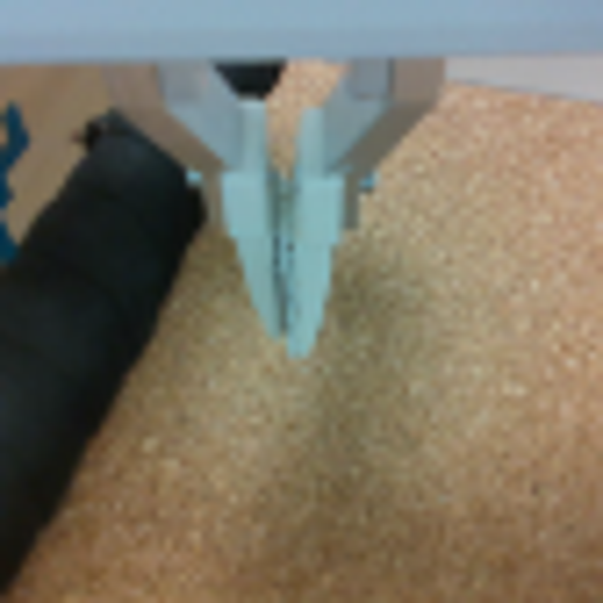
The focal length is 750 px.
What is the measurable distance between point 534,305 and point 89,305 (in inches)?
7.53

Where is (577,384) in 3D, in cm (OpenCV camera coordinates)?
(11.1, 3.4, 31.4)

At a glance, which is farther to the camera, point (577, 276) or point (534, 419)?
point (577, 276)

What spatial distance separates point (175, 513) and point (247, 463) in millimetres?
33

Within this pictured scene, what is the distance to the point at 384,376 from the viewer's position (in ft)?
1.05

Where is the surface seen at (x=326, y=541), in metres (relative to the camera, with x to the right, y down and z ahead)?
(0.007, 0.088, 0.277)

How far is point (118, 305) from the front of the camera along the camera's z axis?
0.29 meters

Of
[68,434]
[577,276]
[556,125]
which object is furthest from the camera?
[556,125]

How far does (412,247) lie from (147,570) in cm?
18.6

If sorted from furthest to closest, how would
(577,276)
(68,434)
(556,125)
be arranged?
(556,125) > (577,276) > (68,434)

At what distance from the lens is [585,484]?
288mm

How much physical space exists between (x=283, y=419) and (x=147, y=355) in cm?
6.9

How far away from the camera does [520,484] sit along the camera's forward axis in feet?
0.95

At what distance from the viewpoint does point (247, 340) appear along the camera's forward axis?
0.33 metres

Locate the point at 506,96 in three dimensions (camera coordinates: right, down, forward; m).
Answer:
(0.110, -0.115, 0.424)

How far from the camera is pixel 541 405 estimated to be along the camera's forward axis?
309mm

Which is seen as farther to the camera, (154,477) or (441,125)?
(441,125)

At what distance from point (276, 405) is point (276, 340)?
32mm

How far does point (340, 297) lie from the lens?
34.5 centimetres

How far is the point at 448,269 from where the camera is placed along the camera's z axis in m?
0.35

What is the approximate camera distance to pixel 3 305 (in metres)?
0.27

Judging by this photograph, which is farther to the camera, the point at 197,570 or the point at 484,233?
the point at 484,233

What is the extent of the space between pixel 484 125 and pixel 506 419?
0.18 m
